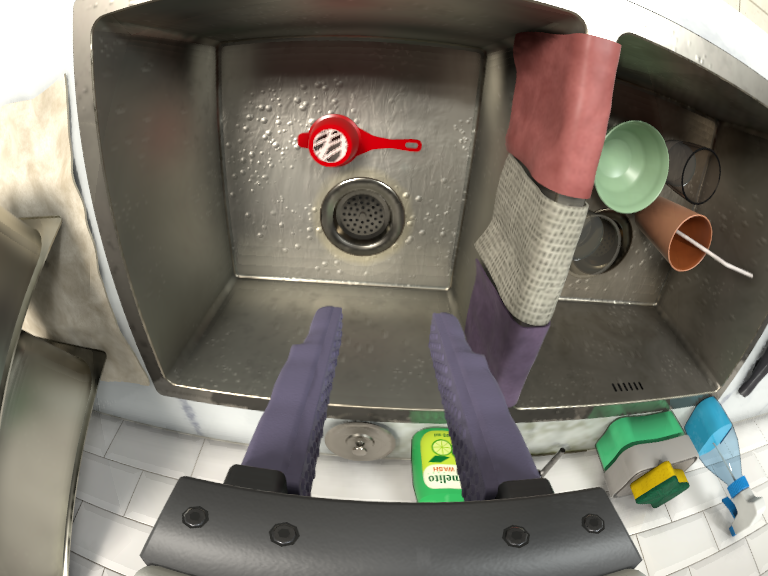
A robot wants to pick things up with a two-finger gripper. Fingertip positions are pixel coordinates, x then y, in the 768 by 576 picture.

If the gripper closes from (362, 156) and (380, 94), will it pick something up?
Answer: No

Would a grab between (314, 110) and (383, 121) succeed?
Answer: No

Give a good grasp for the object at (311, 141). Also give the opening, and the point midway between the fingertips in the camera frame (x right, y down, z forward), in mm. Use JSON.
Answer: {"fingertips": [[333, 173], [347, 107]], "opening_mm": 86, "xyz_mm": [-54, -181, 435]}

